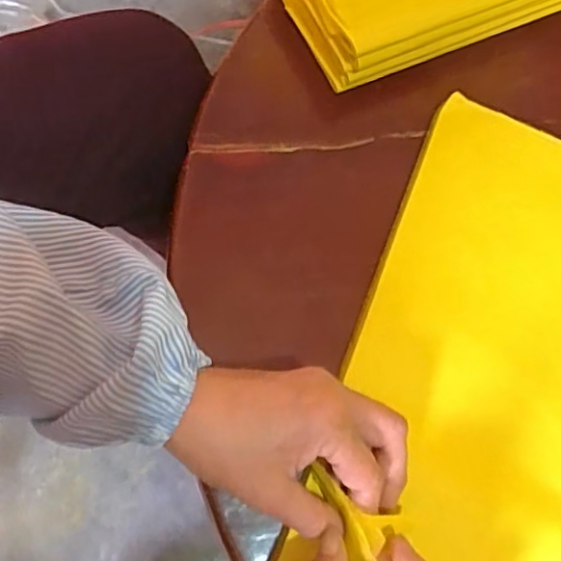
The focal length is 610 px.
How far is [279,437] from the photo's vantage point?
0.31m

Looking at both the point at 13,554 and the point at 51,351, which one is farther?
the point at 13,554

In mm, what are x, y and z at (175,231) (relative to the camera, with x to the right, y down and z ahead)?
(-72, -33, 408)

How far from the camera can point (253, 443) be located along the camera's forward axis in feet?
1.01

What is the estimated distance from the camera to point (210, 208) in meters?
0.42

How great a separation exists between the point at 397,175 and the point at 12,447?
670 millimetres

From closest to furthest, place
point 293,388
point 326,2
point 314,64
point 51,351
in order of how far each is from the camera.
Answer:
point 51,351 < point 293,388 < point 326,2 < point 314,64

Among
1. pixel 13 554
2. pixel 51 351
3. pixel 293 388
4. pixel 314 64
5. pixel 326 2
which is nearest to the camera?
pixel 51 351

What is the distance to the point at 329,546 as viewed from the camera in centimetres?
32.4

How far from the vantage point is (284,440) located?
308 millimetres

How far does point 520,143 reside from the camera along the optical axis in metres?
0.44

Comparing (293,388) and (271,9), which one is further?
(271,9)

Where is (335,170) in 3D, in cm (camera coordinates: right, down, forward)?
(3.8, -7.9, 43.6)

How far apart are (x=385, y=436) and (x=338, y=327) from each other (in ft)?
0.28

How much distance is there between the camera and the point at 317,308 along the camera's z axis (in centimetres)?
41.0

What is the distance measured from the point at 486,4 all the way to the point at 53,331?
37.6cm

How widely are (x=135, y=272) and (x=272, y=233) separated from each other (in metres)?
0.12

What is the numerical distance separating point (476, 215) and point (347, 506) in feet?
0.70

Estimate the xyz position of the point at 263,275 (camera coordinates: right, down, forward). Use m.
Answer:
(-0.012, -0.004, 0.413)

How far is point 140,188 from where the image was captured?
476 millimetres

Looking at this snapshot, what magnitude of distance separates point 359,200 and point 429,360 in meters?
0.12

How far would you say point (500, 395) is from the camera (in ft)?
1.28
